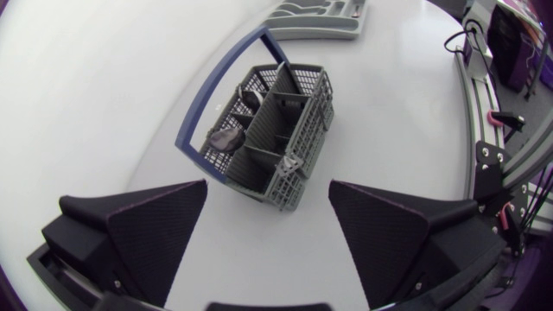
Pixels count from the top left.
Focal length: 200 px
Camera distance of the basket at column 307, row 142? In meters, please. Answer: Roughly 0.279 m from the viewpoint.
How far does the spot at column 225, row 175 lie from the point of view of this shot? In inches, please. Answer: The camera is 10.1 in from the spot at column 225, row 175.
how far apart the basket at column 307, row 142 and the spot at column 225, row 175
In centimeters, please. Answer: About 12.4 cm apart.
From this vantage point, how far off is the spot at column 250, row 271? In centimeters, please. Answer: 28.7 cm or so.
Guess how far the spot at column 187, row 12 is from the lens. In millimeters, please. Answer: Estimated at 627 mm.
